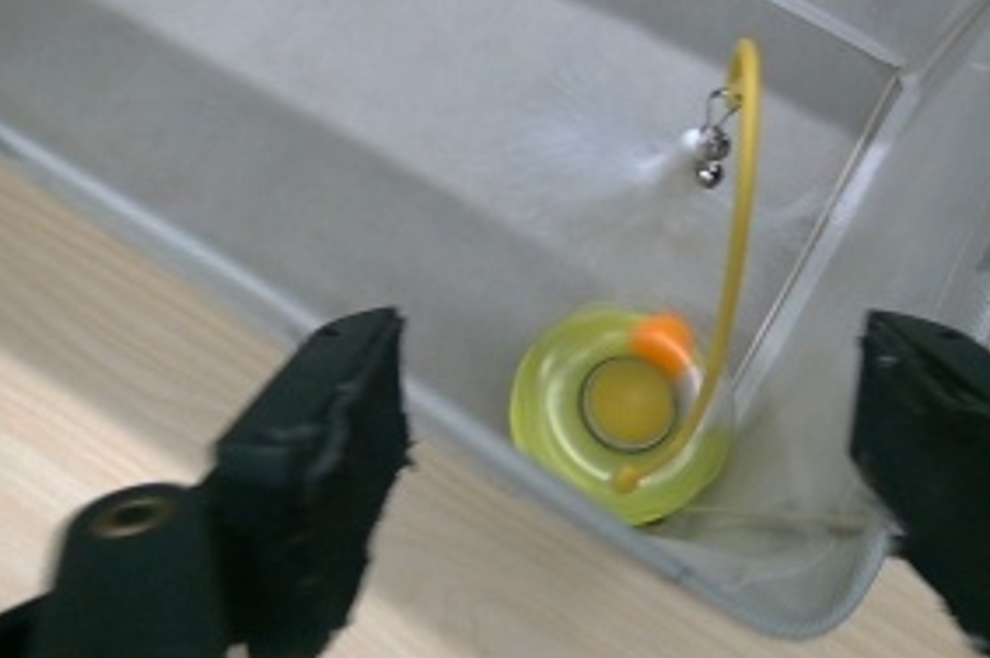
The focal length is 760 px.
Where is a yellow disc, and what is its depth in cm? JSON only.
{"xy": [627, 400], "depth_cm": 29.9}
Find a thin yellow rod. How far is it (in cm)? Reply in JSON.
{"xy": [631, 474], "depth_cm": 29.2}
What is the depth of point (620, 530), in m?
0.148
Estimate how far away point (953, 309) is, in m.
0.171
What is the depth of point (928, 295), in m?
0.191
